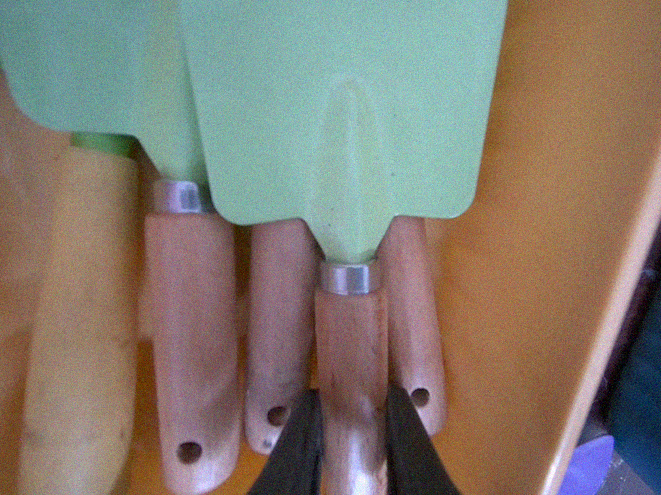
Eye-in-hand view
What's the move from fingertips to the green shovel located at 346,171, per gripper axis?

Left by 0.2cm; up by 7.2cm; forward by 0.8cm.

